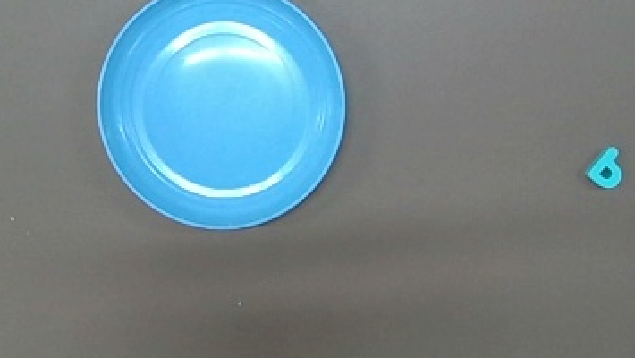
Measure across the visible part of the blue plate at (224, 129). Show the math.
True span ≈ 19.9 cm
Edge pixels: (97, 106), (346, 106)
Apparent span = 346 − 97 = 249 px
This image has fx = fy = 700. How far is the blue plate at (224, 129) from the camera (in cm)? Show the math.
Depth = focal length × true span ÷ apparent span = 700 × 19.9 ÷ 249 = 55.9 cm
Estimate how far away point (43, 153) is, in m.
0.58
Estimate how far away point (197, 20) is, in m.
0.56
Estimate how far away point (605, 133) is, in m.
0.57
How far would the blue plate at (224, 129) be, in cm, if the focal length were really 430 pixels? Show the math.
Depth = focal length × true span ÷ apparent span = 430 × 19.9 ÷ 249 = 34.4 cm
